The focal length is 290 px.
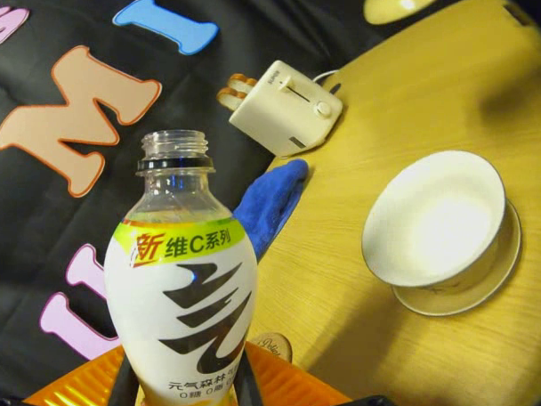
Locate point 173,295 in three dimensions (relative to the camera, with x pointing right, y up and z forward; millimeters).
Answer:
(-27, -30, 74)

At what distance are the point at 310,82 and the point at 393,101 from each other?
0.501 ft

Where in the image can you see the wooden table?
[418,362]

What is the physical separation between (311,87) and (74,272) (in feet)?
2.127

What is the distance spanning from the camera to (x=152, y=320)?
7.3cm

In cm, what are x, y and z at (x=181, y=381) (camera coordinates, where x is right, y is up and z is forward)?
(-2.7, -7.3, 8.0)

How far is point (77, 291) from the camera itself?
0.501 meters

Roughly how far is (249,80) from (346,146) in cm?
26.2

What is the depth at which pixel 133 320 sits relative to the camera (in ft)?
0.246

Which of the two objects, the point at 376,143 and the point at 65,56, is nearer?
the point at 376,143

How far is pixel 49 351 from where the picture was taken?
17.26 inches

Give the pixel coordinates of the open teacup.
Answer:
[433, 218]

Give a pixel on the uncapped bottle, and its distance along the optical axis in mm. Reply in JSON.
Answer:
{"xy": [181, 300], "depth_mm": 75}

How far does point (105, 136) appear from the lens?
1.790 ft

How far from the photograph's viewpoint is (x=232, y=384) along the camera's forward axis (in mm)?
101

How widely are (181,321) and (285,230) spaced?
0.331 meters

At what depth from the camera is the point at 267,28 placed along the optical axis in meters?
0.721

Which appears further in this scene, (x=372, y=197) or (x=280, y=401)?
(x=372, y=197)

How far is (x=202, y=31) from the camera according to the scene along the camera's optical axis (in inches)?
25.74

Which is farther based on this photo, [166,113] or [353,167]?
[166,113]
